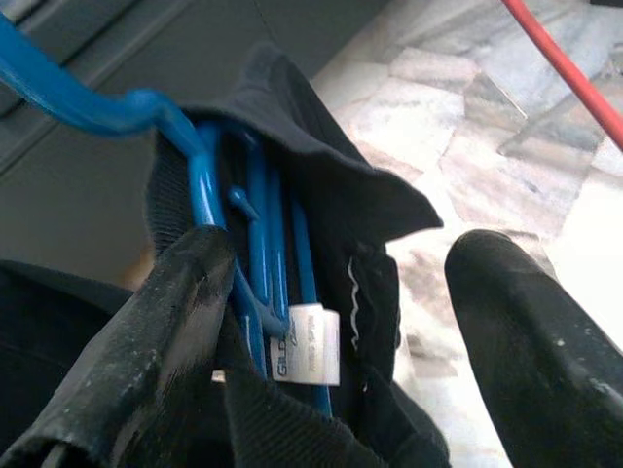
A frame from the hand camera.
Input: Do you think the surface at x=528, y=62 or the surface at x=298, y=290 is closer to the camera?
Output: The surface at x=298, y=290 is closer to the camera.
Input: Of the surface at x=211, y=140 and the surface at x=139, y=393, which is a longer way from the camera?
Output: My answer is the surface at x=211, y=140.
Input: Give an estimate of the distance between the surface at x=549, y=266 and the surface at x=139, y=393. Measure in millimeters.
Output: roughly 844 mm
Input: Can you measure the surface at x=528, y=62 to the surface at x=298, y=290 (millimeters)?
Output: I'd say 1131 mm.
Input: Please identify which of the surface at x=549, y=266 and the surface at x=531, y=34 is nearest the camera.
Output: It looks like the surface at x=531, y=34 is nearer.
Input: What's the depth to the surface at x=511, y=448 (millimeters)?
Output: The surface at x=511, y=448 sits about 72 mm away.
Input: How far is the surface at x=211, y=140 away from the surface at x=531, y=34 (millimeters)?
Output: roughly 178 mm
